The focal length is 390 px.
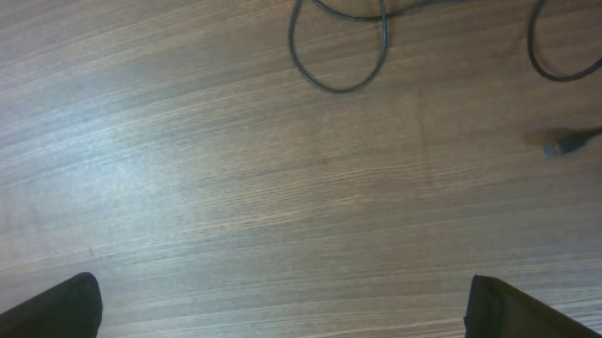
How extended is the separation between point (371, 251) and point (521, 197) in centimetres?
14.8

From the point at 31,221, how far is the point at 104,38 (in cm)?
23.1

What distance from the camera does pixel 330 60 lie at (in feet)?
1.273

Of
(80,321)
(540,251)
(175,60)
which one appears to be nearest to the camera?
(80,321)

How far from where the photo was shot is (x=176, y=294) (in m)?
0.423

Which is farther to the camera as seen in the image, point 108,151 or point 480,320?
point 108,151

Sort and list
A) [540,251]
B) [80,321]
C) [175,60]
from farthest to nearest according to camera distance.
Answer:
1. [175,60]
2. [540,251]
3. [80,321]

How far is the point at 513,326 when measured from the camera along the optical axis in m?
0.080

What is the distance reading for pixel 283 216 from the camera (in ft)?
1.318

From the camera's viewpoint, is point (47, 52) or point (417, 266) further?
point (47, 52)

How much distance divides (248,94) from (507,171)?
0.263 metres

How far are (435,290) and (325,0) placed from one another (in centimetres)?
30.6

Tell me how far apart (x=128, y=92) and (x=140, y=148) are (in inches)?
2.49

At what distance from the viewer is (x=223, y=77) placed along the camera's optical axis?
40.6 centimetres

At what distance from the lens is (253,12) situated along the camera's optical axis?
0.398 m

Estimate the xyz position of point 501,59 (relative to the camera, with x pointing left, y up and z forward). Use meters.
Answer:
(-0.188, 0.103, 0.364)

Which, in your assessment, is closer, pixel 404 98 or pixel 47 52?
pixel 404 98

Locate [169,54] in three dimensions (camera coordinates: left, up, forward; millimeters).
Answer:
(143, 125, 414)

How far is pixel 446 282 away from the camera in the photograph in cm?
38.0

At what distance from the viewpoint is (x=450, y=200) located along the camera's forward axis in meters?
0.376

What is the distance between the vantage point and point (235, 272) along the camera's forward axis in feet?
1.353

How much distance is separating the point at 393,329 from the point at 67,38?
47.5cm

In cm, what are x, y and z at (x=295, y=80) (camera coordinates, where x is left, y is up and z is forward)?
(0.6, 9.0, 39.4)
